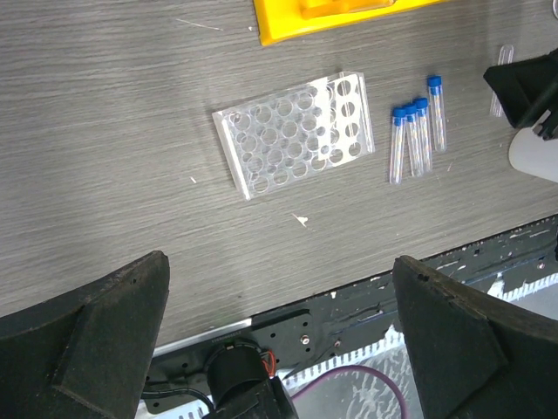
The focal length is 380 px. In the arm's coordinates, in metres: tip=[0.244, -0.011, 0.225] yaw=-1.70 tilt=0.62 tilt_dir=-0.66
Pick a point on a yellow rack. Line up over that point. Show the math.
Yellow rack: at (289, 17)
Spot straight below the gripper: (201, 154)
Error right in the picture ≈ 0.076 m
Error up in the picture ≈ 0.112 m
Picture right, in the arm's axes = (cos(yaw), sin(yaw)) = (cos(-1.70), sin(-1.70)) = (-0.129, -0.992)
Picture up, in the arm's axes = (-sin(yaw), cos(yaw)) = (0.992, -0.129)
Move = error right × picture right + error up × picture up = 0.076 × (-0.129, -0.992) + 0.112 × (0.992, -0.129) = (0.101, -0.090) m
New position = tip + move = (0.244, -0.011) + (0.101, -0.090) = (0.345, -0.101) m
Length of the move = √(0.101² + (-0.090)²) = 0.135 m
Lined up before moving (within 0.02 m)? 0.135 ≥ 0.02, so no
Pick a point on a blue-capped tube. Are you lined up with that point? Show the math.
Blue-capped tube: at (436, 80)
Spot straight below the gripper: (201, 154)
Error right in the picture ≈ 0.240 m
Error up in the picture ≈ 0.062 m
Picture right, in the arm's axes = (cos(yaw), sin(yaw)) = (cos(-1.70), sin(-1.70)) = (-0.129, -0.992)
Picture up, in the arm's axes = (-sin(yaw), cos(yaw)) = (0.992, -0.129)
Move = error right × picture right + error up × picture up = 0.240 × (-0.129, -0.992) + 0.062 × (0.992, -0.129) = (0.031, -0.246) m
New position = tip + move = (0.244, -0.011) + (0.031, -0.246) = (0.275, -0.257) m
Length of the move = √(0.031² + (-0.246)²) = 0.248 m
Lined up (within 0.02 m)? 0.248 ≥ 0.02, so no
